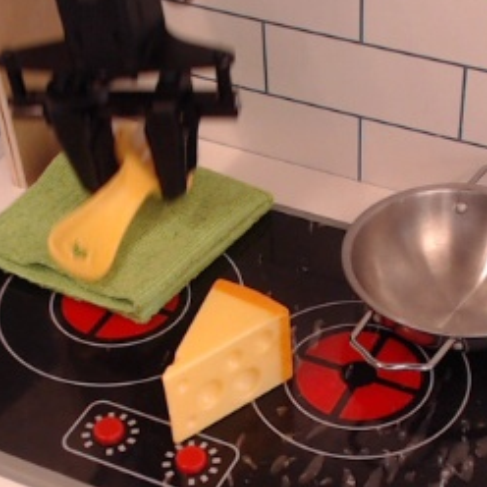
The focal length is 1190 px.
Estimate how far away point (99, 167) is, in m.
0.537
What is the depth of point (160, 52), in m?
0.500
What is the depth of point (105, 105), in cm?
51.4
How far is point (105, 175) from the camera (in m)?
0.544
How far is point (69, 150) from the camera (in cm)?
52.3
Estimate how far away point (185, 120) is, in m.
0.511
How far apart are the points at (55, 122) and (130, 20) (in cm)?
6.0
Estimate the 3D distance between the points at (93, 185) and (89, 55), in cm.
6.6
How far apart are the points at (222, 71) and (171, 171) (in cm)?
5.2
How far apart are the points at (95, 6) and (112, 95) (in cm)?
4.7
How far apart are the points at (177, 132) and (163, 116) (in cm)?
0.9
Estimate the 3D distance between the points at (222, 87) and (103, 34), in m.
0.053
